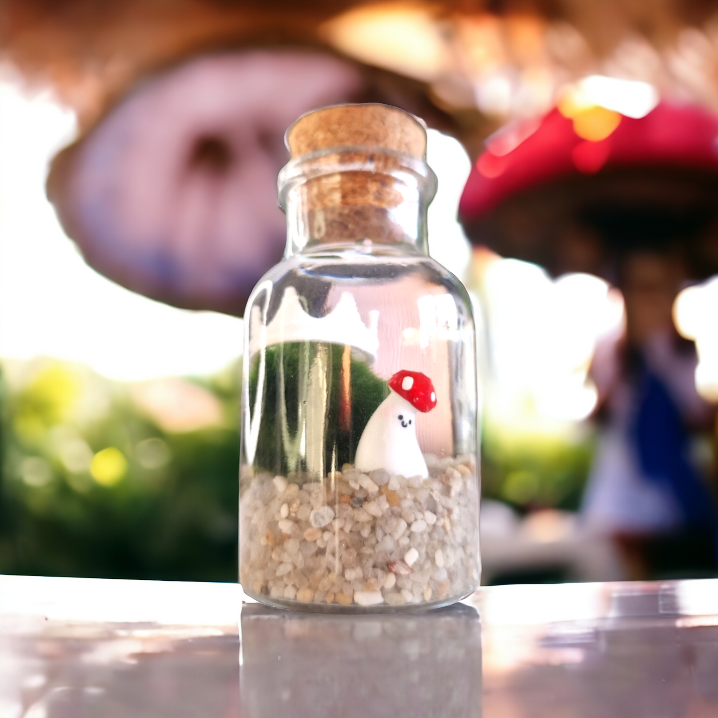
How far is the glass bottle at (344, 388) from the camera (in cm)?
20.2
